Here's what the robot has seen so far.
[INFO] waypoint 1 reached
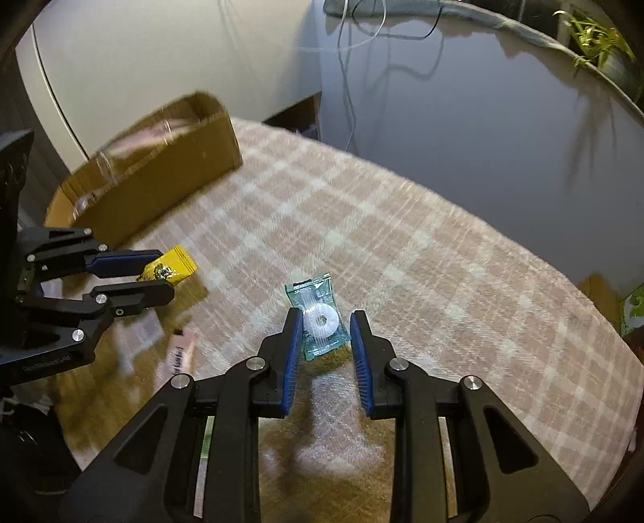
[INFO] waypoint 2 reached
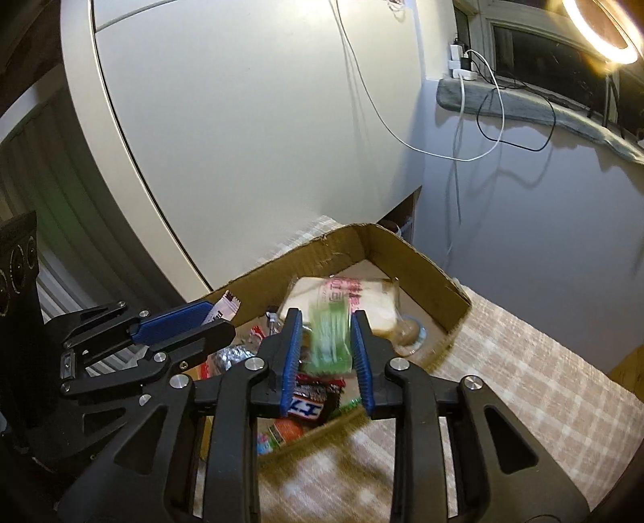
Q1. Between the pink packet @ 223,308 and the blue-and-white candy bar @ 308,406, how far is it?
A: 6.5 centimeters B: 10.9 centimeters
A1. B

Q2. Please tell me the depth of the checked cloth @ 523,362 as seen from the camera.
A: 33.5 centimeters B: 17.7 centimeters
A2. B

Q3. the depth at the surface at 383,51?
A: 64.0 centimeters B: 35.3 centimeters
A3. B

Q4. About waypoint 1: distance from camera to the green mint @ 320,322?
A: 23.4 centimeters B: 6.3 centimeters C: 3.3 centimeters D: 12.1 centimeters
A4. D

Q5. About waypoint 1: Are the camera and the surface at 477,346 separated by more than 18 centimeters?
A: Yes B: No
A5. B

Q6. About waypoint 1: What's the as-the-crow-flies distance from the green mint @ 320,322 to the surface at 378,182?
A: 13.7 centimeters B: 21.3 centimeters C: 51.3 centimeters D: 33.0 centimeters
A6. A

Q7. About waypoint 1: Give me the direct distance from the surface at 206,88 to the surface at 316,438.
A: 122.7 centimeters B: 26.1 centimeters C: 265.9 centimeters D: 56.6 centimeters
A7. D

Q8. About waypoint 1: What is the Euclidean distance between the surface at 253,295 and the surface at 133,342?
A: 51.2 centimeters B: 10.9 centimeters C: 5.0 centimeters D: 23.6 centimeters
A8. B

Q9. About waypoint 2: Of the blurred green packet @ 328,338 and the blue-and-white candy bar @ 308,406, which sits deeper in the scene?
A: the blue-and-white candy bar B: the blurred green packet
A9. A

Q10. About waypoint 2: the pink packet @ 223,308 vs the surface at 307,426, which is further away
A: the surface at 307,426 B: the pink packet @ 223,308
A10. A

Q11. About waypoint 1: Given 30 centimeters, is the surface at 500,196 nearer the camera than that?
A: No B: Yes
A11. A

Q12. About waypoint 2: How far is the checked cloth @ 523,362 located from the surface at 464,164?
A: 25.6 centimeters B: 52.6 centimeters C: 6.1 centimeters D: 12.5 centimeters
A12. B

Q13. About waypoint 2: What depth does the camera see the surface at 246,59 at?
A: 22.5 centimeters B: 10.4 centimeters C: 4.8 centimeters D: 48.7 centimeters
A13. A

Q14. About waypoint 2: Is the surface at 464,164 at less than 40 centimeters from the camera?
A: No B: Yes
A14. A

